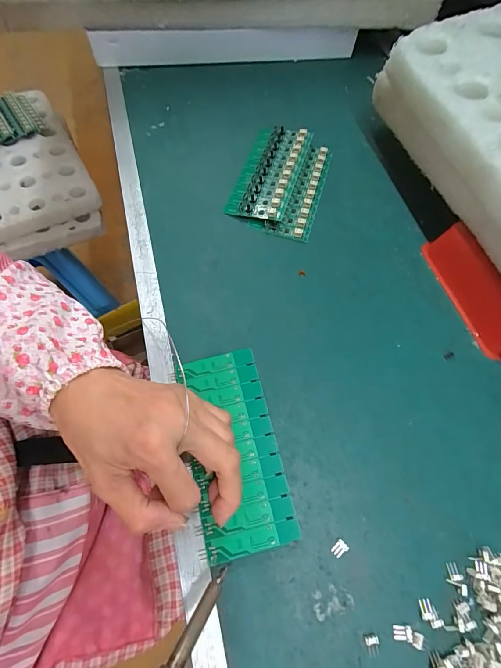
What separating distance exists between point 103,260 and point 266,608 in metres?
1.17

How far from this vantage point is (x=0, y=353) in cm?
21.8

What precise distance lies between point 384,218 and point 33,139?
2.131 ft

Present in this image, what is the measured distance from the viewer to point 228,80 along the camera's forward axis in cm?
46.9

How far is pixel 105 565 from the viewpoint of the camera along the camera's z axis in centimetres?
33.3

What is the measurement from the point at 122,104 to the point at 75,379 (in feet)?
1.21

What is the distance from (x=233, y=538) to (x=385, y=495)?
11.3cm

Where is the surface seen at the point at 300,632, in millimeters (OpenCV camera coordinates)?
(32, 187, 216)

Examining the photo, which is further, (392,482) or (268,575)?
(392,482)

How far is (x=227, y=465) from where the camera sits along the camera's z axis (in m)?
0.21

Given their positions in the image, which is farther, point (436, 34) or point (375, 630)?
point (436, 34)

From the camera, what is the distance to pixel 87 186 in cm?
60.7

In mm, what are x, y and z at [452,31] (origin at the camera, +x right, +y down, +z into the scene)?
(191, -284, 323)

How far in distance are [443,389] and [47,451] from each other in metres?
0.35

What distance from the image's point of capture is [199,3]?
385mm

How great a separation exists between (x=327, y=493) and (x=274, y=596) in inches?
2.87

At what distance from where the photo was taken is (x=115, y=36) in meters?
0.41

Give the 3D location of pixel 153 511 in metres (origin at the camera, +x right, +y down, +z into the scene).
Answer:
(-0.056, 0.103, 0.199)

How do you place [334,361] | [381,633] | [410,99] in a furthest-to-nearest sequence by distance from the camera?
1. [410,99]
2. [334,361]
3. [381,633]

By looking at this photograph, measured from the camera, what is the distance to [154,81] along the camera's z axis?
44.6cm

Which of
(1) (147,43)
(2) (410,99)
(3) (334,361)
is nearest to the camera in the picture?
(3) (334,361)

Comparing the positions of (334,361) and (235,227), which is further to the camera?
(235,227)

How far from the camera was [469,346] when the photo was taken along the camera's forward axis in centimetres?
30.2
